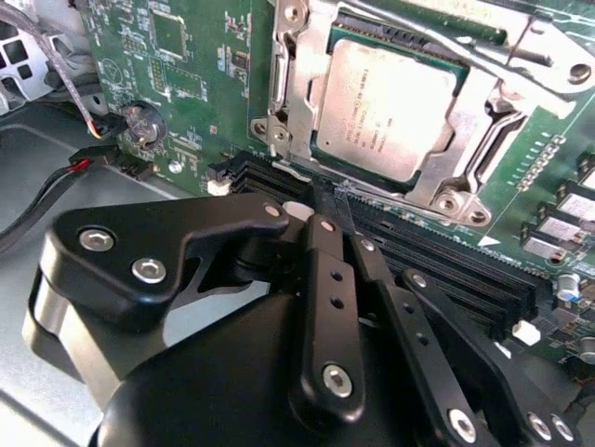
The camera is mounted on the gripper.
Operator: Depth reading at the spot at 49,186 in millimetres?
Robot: 193
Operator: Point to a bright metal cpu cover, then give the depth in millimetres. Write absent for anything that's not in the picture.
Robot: 469,149, 117 mm
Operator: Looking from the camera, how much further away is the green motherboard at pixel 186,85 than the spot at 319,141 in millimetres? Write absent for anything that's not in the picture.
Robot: 24
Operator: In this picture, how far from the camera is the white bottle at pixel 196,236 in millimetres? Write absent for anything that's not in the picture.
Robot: absent
